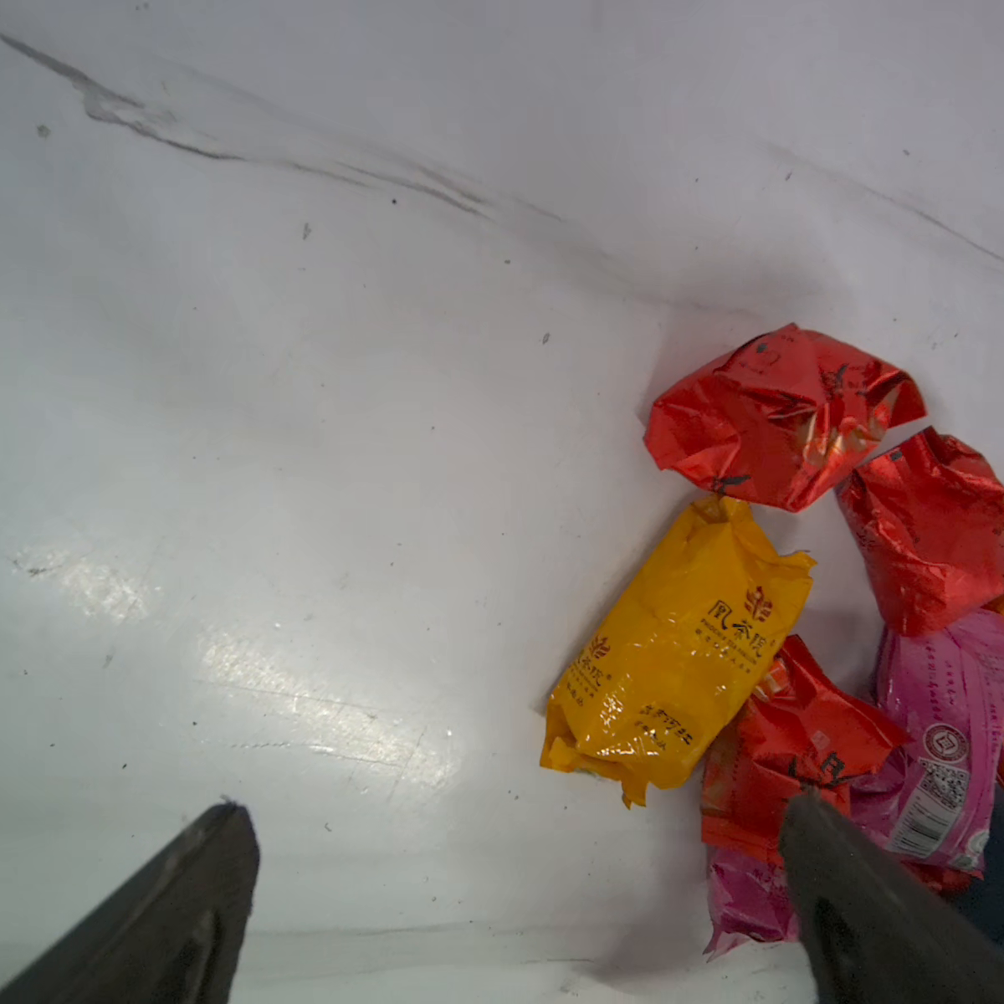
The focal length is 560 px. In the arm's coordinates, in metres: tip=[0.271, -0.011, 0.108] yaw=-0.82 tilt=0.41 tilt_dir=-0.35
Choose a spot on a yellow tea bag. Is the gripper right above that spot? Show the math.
Yellow tea bag: at (677, 657)
Spot straight below the gripper: (380, 585)
Error right in the image: about 0.094 m
Error up in the image: about -0.027 m
Image right, in the arm's axes = (cos(yaw), sin(yaw)) = (cos(-0.82), sin(-0.82)) = (0.682, -0.731)
Image up, in the arm's axes = (-sin(yaw), cos(yaw)) = (0.731, 0.682)
Move = error right * image right + error up * image up = 0.094 * (0.682, -0.731) + (-0.027) * (0.731, 0.682) = (0.044, -0.087) m
Target = tip + move = (0.271, -0.011) + (0.044, -0.087) = (0.315, -0.098) m
Distance to move = sqrt(0.044^2 + (-0.087)^2) = 0.097 m
Lined up (within 0.02 m)? 0.097 >= 0.02, so no
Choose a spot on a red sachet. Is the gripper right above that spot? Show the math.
Red sachet: at (766, 427)
Spot straight below the gripper: (380, 585)
Error right in the image: about 0.109 m
Error up in the image: about 0.047 m
Image right, in the arm's axes = (cos(yaw), sin(yaw)) = (cos(-0.82), sin(-0.82)) = (0.682, -0.731)
Image up, in the arm's axes = (-sin(yaw), cos(yaw)) = (0.731, 0.682)
Move = error right * image right + error up * image up = 0.109 * (0.682, -0.731) + 0.047 * (0.731, 0.682) = (0.109, -0.048) m
Target = tip + move = (0.271, -0.011) + (0.109, -0.048) = (0.380, -0.059) m
Distance to move = sqrt(0.109^2 + (-0.048)^2) = 0.119 m
Lined up (within 0.02 m)? 0.119 >= 0.02, so no
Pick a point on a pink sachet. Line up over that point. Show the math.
Pink sachet: at (950, 678)
Spot straight below the gripper: (380, 585)
Error right in the image: about 0.234 m
Error up in the image: about -0.062 m
Image right, in the arm's axes = (cos(yaw), sin(yaw)) = (cos(-0.82), sin(-0.82)) = (0.682, -0.731)
Image up, in the arm's axes = (-sin(yaw), cos(yaw)) = (0.731, 0.682)
Move = error right * image right + error up * image up = 0.234 * (0.682, -0.731) + (-0.062) * (0.731, 0.682) = (0.114, -0.213) m
Target = tip + move = (0.271, -0.011) + (0.114, -0.213) = (0.385, -0.224) m
Distance to move = sqrt(0.114^2 + (-0.213)^2) = 0.242 m
Already lined up (within 0.02 m)? 0.242 >= 0.02, so no
